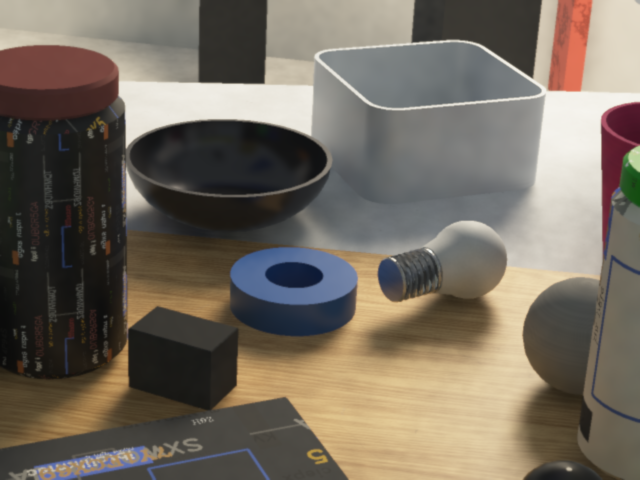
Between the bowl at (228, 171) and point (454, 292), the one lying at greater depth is the bowl at (228, 171).
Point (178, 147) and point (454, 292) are 9 inches apart.
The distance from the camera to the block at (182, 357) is 28 inches.
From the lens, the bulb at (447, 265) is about 32 inches away.
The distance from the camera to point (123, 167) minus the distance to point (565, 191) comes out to -11 inches.
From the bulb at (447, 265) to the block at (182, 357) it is 7 inches.
